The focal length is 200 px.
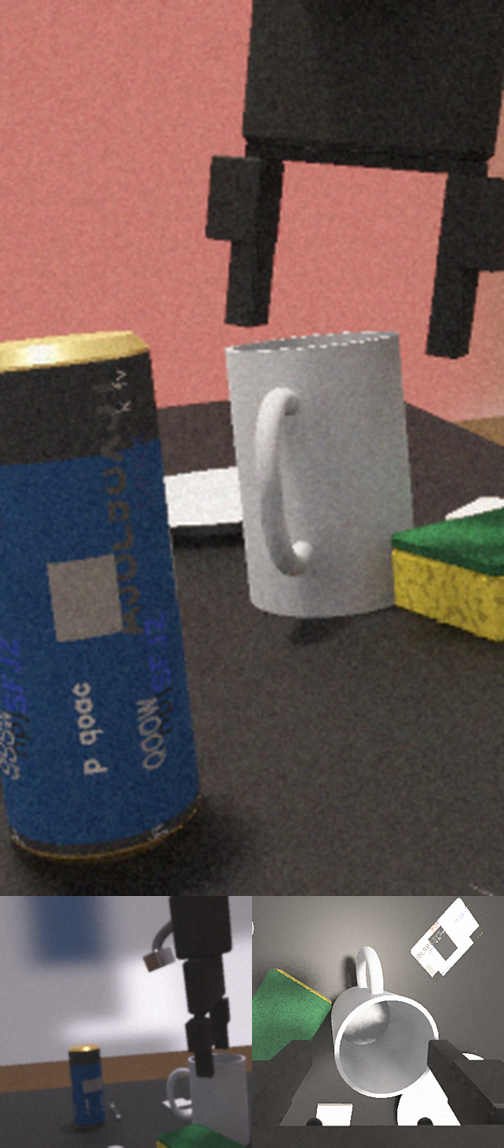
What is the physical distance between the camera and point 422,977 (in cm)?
25.7

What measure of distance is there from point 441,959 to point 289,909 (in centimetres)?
18.2

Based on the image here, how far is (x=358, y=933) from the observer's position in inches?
8.91

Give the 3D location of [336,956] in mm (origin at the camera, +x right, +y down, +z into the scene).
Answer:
(-47, -73, 226)

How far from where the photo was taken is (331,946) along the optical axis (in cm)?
22.2

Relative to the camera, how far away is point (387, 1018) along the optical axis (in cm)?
25.4

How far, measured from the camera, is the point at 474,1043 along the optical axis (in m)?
0.300

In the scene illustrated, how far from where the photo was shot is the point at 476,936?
260mm

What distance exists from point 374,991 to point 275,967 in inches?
5.19

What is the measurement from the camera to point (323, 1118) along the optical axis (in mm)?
264

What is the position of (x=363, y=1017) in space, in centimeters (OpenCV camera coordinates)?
(-1.7, -0.5, 24.6)

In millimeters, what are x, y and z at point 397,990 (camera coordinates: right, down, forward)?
(25, -40, 253)

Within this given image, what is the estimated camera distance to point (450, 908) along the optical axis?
0.244m

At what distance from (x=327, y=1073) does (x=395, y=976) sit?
0.151 metres

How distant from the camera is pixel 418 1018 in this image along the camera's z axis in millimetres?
166
